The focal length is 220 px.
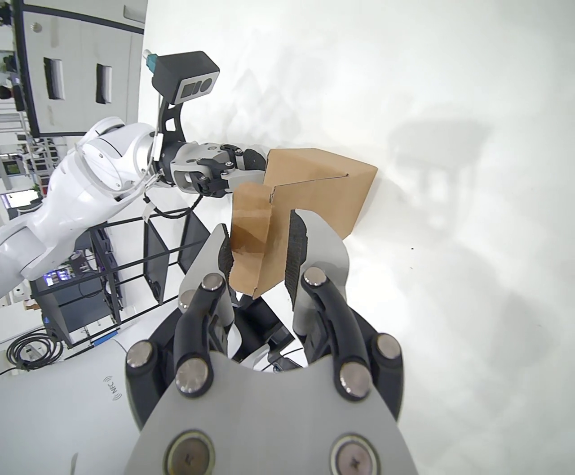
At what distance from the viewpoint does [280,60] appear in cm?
25.7

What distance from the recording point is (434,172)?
184 millimetres

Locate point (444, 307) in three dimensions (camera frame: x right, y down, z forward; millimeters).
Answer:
(166, 75, 204)

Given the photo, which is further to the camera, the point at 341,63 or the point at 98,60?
the point at 98,60

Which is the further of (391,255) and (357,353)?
(391,255)

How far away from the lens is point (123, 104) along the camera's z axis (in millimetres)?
704

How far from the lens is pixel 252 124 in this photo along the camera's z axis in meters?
0.31

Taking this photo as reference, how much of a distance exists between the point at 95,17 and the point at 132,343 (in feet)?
2.60

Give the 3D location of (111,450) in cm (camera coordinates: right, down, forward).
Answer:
(-21.9, 28.9, 25.9)

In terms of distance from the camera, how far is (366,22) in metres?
0.19

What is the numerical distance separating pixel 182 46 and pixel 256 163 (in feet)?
1.07

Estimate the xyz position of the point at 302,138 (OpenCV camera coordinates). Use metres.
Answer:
(0.031, -0.116, 0.266)

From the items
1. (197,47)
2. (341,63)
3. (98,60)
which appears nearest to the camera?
(341,63)

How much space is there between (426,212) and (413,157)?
0.172 ft

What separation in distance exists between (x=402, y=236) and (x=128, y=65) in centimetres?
88.6

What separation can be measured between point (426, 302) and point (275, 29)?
14.09 inches

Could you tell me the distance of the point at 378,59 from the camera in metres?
0.19

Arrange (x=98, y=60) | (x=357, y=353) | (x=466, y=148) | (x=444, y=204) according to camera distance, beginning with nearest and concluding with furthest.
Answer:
(x=357, y=353) → (x=466, y=148) → (x=444, y=204) → (x=98, y=60)

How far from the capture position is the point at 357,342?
0.07 meters

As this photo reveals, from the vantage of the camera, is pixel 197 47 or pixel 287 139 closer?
pixel 287 139

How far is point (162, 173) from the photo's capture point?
27.1cm

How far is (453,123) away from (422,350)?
0.752ft

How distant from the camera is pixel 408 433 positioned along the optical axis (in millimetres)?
261
